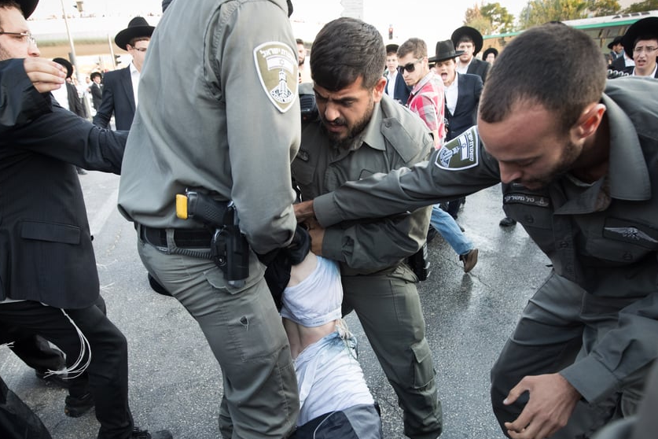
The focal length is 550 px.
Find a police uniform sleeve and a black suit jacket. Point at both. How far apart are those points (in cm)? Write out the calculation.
Police uniform sleeve: at (260, 119), depth ≈ 118.3 cm
Black suit jacket: at (28, 212), depth ≈ 156.0 cm
Difference across the image ≈ 71.6 cm
Depth difference = 156.0 − 118.3 = 37.7 cm
Total distance = √(difference across the image² + depth difference²) = √(71.6² + 37.7²) = 80.9 cm
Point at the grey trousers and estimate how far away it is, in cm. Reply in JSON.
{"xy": [243, 370], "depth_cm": 138.0}
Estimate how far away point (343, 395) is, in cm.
146.7
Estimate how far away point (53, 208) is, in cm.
159.2
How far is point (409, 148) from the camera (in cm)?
164.9
